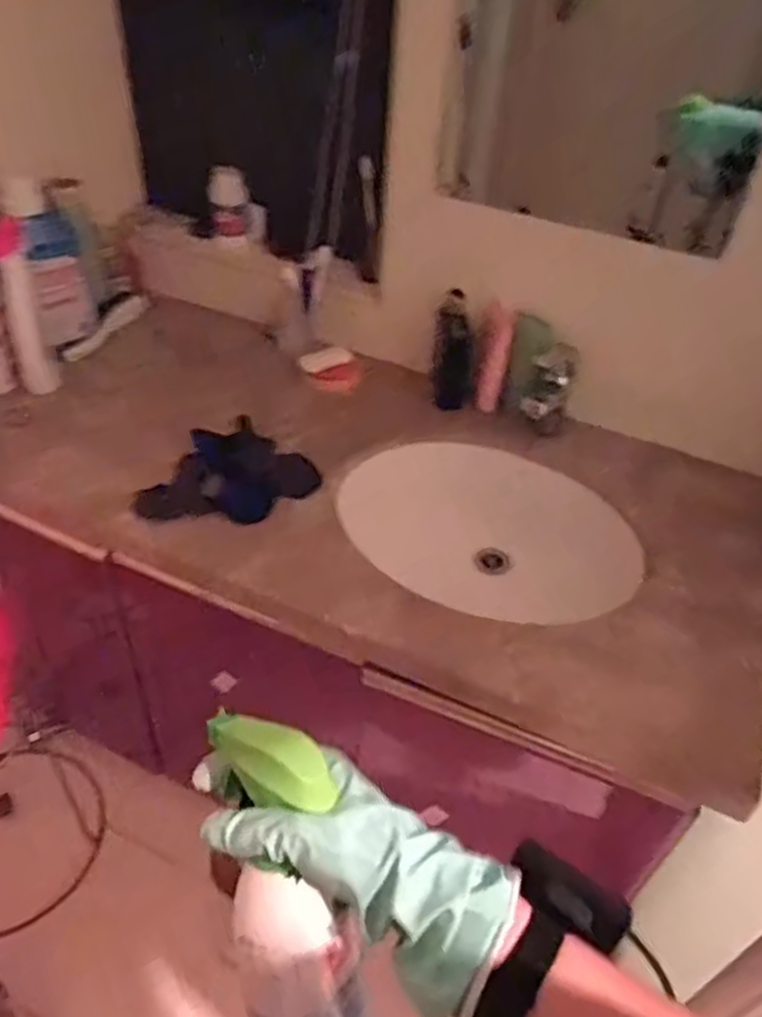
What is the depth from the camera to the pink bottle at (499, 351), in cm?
122.1
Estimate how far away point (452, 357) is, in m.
1.223
